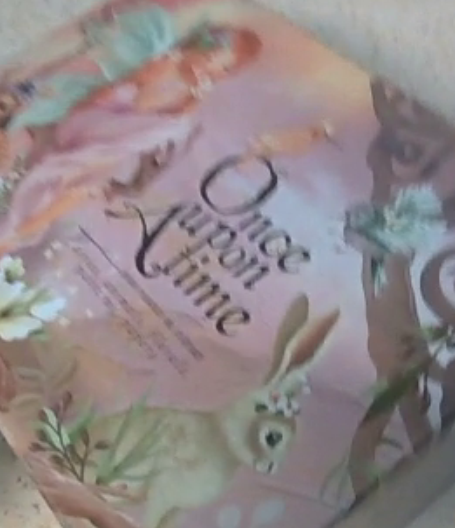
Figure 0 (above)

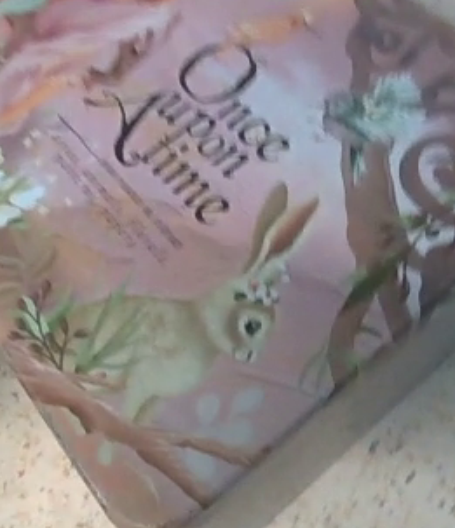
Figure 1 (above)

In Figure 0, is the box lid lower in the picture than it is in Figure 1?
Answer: yes
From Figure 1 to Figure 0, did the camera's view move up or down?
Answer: up
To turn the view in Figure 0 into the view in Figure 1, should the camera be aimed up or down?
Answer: down
